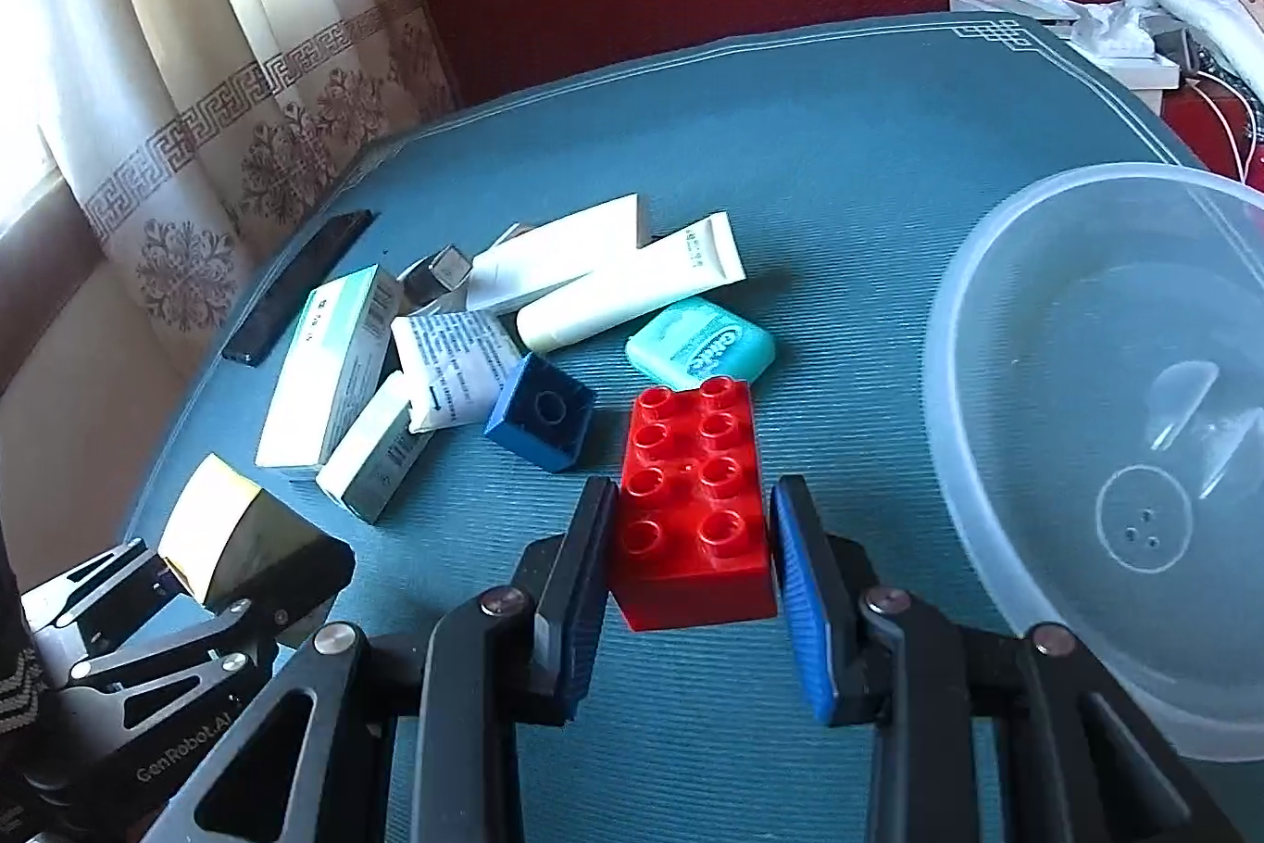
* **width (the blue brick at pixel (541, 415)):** 3.5 centimetres
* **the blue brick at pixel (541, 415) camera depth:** 20.1 centimetres
